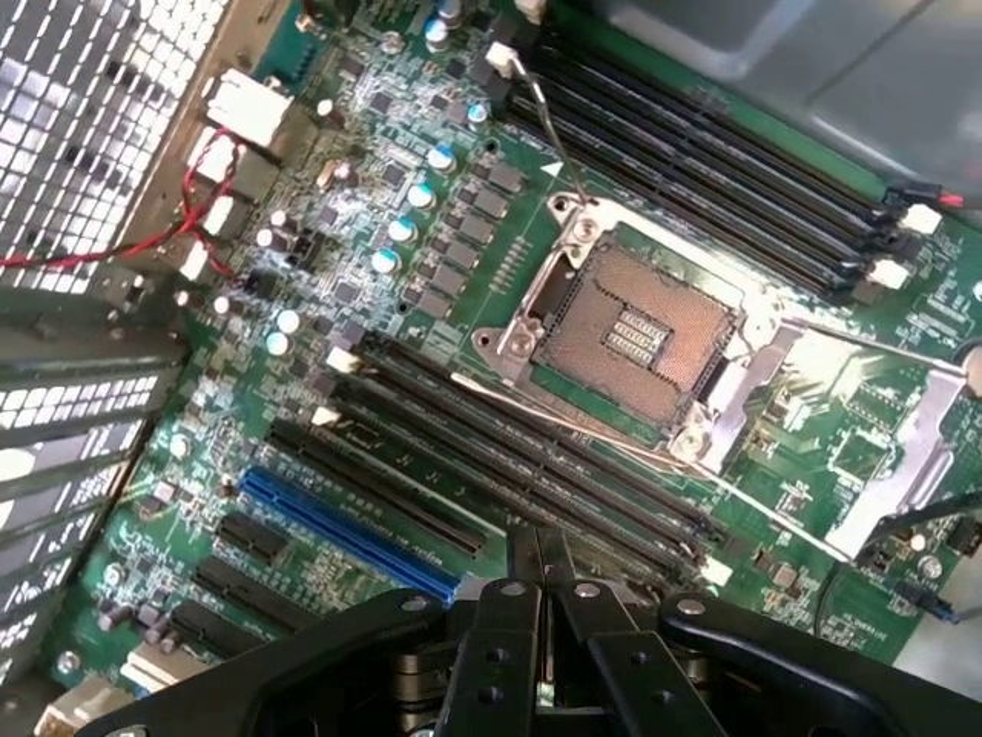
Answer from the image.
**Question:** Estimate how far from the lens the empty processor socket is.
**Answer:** 219 millimetres

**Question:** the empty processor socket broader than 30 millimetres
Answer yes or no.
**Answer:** yes

